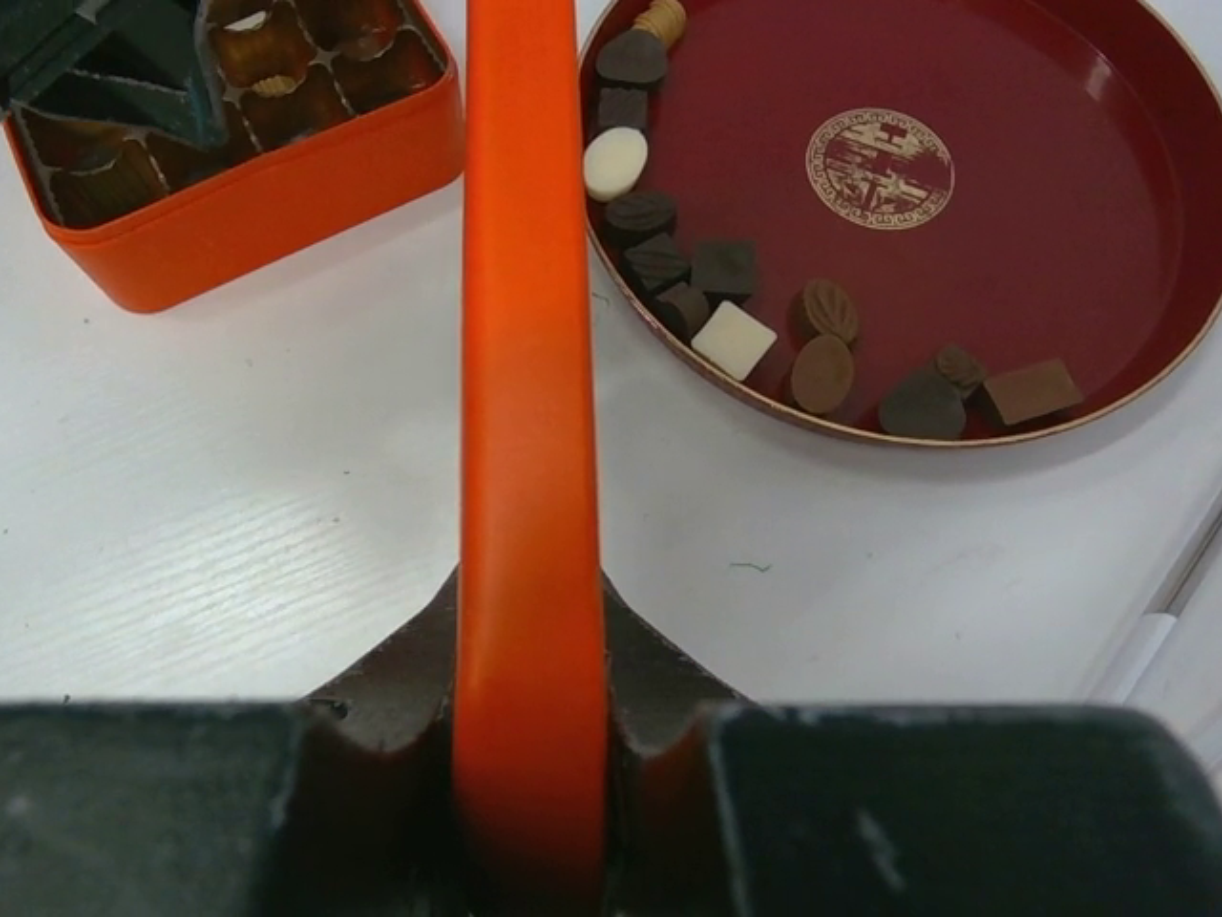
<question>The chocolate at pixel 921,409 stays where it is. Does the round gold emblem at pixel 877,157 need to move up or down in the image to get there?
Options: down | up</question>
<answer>down</answer>
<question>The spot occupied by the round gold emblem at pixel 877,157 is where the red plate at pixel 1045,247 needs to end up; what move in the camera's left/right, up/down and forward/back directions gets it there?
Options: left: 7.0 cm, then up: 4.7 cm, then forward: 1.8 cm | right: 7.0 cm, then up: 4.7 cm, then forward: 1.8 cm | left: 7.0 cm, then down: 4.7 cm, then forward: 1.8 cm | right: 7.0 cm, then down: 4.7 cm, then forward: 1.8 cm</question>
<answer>left: 7.0 cm, then up: 4.7 cm, then forward: 1.8 cm</answer>
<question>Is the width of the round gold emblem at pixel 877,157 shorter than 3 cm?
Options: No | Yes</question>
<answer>No</answer>
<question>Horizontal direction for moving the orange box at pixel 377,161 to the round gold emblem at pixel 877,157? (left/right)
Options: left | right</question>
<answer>right</answer>
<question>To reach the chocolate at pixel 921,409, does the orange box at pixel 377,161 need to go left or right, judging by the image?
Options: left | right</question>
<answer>right</answer>
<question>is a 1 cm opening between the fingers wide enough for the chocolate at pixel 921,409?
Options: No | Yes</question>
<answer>No</answer>
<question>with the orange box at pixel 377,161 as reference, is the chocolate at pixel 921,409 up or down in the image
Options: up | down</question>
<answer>down</answer>
